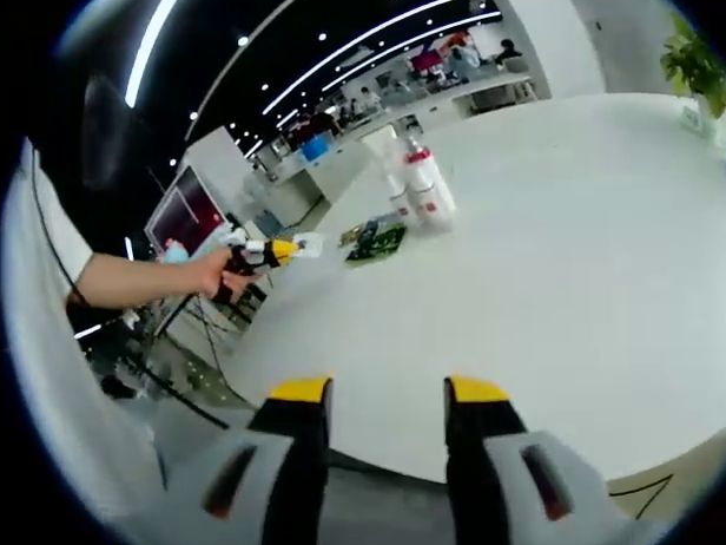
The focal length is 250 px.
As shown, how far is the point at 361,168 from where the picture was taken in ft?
8.91

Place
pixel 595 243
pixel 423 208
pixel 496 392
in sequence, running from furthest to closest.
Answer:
pixel 423 208 → pixel 595 243 → pixel 496 392

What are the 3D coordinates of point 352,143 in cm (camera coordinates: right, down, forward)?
(-13.6, -145.4, 251.8)

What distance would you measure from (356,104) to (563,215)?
5814 millimetres

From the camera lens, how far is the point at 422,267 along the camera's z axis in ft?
1.16

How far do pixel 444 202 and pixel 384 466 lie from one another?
0.36 metres

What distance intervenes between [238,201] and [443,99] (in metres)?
3.75

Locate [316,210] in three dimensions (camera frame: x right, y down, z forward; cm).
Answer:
(-73.3, -95.7, 371.6)

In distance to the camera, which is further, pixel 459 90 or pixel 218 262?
pixel 459 90

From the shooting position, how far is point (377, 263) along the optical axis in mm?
422

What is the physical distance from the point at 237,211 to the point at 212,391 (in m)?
3.18

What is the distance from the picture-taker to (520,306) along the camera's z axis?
0.22 metres

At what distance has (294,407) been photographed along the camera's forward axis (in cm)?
8.1

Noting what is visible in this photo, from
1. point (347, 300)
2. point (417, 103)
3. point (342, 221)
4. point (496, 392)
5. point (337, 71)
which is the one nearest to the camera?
point (496, 392)

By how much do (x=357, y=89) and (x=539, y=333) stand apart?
5993 millimetres

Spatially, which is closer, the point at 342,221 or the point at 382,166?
the point at 382,166

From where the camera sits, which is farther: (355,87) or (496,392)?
(355,87)

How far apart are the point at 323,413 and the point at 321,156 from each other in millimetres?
3171

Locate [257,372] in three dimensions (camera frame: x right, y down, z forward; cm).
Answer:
(-19.6, 18.1, 39.7)

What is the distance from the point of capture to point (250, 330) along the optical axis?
52.5 centimetres

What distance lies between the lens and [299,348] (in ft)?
1.24

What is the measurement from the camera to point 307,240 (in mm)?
425

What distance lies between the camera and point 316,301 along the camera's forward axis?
451mm
